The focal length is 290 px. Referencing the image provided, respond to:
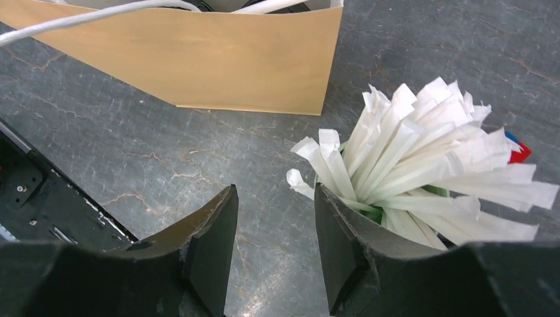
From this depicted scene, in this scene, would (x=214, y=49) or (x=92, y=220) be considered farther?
(x=92, y=220)

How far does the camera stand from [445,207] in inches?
7.16

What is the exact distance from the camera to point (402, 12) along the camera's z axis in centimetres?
39.6

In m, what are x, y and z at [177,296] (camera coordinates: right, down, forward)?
(-0.022, 0.030, 0.063)

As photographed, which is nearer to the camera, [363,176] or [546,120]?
[363,176]

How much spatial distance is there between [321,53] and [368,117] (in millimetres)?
51

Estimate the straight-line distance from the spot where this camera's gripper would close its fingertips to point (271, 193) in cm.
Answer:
25.4

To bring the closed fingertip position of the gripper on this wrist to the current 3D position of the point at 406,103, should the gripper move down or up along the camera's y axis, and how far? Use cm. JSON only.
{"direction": "up", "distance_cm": 5.1}

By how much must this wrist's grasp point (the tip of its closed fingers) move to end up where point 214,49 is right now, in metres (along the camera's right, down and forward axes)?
(-0.040, -0.088, 0.036)

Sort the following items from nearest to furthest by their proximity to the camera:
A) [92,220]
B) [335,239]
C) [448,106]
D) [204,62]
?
[335,239]
[448,106]
[204,62]
[92,220]

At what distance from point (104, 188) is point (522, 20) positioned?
2.079 ft

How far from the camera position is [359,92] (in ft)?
1.300

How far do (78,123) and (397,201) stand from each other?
46.0 centimetres

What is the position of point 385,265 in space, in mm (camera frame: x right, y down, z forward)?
(20, 20, 52)

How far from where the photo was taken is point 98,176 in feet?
1.401

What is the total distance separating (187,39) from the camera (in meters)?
0.173

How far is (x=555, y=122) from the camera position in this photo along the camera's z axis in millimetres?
371

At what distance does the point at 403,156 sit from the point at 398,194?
0.038 m

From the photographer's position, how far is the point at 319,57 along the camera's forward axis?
0.616ft

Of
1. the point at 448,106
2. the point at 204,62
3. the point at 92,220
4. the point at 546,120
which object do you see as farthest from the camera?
the point at 92,220

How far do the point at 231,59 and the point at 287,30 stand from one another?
64mm

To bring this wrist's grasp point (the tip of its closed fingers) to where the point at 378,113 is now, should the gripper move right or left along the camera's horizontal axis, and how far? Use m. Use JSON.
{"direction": "right", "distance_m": 0.065}

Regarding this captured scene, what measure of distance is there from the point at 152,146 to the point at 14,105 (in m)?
0.241

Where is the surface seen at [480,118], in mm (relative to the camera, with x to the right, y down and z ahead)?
(118, -24, 166)

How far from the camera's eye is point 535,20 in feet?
1.244

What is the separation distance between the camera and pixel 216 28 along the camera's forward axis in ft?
0.509

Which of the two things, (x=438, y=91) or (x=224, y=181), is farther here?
(x=224, y=181)
